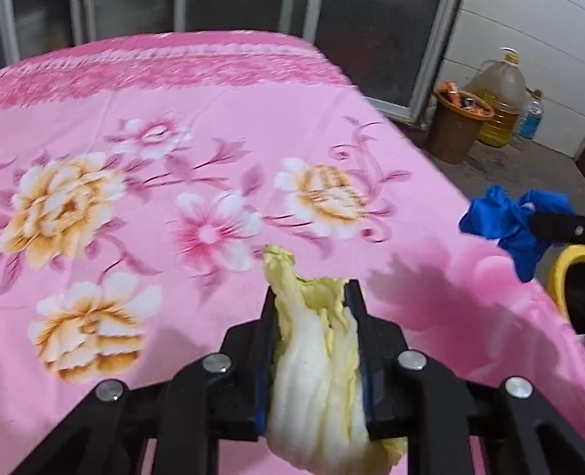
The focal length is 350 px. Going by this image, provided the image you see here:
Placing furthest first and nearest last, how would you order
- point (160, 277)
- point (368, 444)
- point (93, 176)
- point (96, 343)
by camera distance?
point (93, 176) > point (160, 277) > point (96, 343) > point (368, 444)

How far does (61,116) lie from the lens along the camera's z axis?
14.44 inches

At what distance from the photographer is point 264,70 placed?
0.508 m

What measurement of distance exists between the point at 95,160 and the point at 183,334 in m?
0.217

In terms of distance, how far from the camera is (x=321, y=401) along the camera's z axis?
8.3 cm

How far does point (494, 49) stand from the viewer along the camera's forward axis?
4.675ft

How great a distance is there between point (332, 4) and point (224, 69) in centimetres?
85.6

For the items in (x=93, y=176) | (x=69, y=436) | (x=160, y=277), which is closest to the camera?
(x=69, y=436)

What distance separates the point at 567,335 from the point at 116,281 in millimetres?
375

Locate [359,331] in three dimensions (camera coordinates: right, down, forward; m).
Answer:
(0.019, 0.027, 0.098)

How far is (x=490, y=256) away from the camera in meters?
0.297

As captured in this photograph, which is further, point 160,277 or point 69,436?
point 160,277

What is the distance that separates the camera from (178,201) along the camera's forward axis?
0.298 metres

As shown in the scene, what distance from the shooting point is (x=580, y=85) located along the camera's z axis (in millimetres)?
1350

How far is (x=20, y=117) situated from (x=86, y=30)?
4.917 feet

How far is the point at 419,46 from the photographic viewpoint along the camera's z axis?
1104mm

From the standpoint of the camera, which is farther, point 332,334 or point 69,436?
point 332,334

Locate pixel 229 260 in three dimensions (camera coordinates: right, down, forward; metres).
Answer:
(-0.048, 0.017, 0.264)

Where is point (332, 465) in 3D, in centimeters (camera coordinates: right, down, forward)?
(0.9, 6.0, 7.8)

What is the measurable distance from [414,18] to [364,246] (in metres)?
1.141

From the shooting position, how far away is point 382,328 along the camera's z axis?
0.099m

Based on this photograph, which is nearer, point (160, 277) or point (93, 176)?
point (160, 277)

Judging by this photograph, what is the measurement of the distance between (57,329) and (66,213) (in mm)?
116
